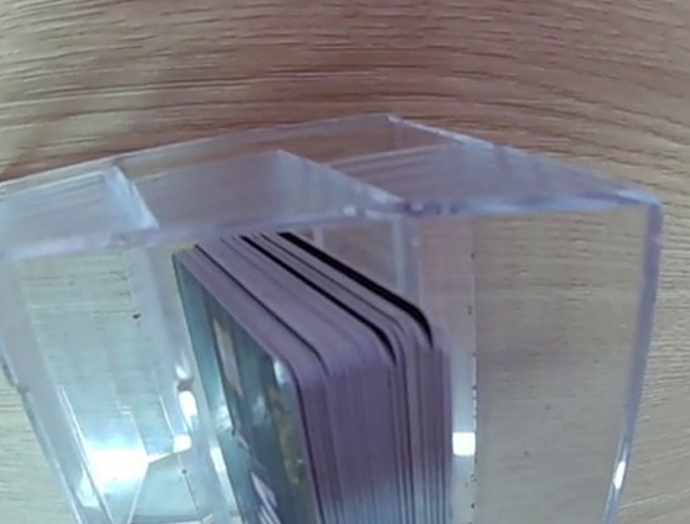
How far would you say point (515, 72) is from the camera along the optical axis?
5.04 inches

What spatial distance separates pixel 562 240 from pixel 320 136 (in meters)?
0.063

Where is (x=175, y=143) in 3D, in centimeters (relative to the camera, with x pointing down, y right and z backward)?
(-2.5, -3.5, -12.5)

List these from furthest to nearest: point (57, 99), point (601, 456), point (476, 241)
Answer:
point (601, 456), point (476, 241), point (57, 99)

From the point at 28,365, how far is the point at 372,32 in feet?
0.371

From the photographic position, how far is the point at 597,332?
15.4cm

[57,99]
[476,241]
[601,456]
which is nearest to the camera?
[57,99]

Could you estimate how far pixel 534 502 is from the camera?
17.4cm

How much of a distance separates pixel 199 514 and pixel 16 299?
7.8 centimetres

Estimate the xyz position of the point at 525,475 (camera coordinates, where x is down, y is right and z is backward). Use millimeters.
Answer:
(63, 54, -169)

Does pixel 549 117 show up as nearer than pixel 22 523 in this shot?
Yes

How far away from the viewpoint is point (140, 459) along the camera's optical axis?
151 millimetres

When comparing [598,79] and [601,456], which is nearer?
[598,79]

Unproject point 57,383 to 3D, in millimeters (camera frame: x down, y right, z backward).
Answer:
(30, -72, -140)

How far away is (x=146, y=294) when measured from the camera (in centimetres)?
13.5

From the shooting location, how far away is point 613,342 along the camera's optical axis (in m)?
0.156

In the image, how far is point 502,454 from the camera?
16.5 cm

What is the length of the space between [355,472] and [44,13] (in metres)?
0.109

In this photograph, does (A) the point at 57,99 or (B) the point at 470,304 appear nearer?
(A) the point at 57,99

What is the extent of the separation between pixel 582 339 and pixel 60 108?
0.140 m

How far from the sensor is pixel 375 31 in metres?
0.122

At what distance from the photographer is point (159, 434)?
0.488 feet

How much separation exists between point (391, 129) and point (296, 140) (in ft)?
0.066
